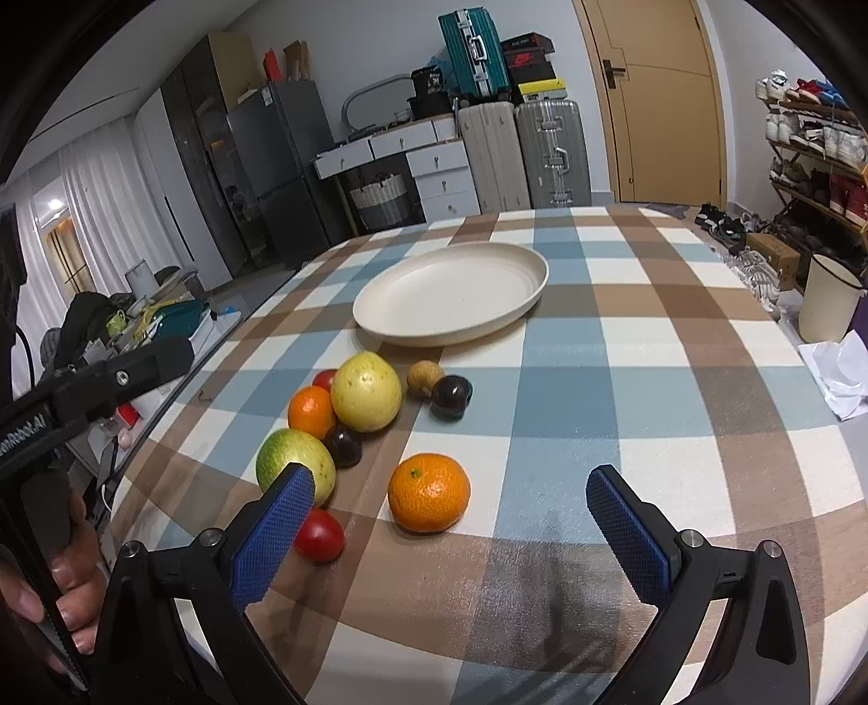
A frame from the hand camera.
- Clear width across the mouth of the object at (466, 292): 19.0 cm
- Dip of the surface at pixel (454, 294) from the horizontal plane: 3°
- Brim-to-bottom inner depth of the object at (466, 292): 2.5 cm
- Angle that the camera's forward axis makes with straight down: 55°
